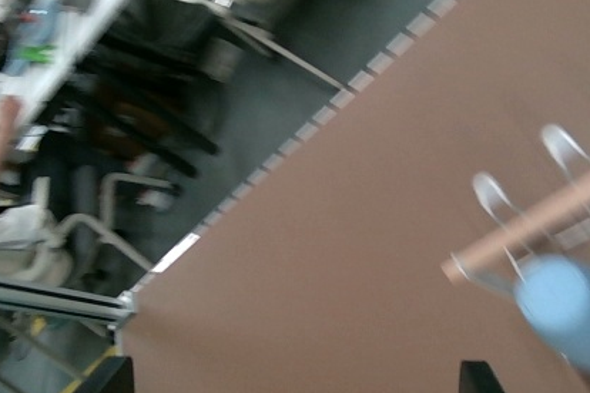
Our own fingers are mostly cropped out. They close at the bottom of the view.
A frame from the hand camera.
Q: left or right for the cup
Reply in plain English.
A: To reach the cup, the hand has to go right.
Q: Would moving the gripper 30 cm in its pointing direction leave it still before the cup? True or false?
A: False.
